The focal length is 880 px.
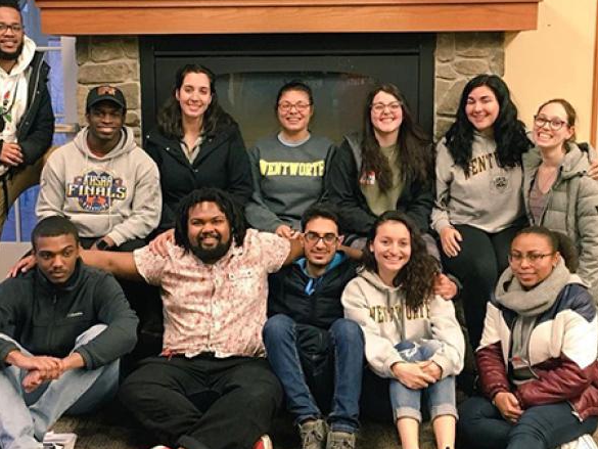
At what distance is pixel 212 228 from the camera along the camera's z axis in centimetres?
275

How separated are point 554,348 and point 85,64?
217cm

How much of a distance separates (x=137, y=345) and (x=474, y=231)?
4.19 feet

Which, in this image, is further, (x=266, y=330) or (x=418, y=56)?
(x=418, y=56)

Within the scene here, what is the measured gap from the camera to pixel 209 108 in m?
3.33

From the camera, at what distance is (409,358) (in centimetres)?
267

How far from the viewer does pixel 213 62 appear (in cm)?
361

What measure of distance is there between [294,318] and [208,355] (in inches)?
12.4

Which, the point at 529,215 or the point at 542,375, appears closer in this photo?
the point at 542,375

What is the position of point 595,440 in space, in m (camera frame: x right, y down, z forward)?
(0.94, 0.69, 2.80)

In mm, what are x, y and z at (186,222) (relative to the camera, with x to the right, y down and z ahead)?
(-360, -7, 2802)

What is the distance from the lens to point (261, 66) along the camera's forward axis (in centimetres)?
362

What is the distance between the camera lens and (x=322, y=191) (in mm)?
3332

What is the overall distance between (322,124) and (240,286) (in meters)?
1.32

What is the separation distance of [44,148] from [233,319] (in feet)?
4.02

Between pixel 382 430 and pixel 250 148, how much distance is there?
1.21m

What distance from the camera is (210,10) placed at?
11.3 feet

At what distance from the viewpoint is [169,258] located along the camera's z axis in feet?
9.29

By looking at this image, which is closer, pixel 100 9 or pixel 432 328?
pixel 432 328

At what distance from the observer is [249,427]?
2.51m

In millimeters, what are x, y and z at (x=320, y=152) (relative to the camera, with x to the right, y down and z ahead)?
(82, -274, 3361)
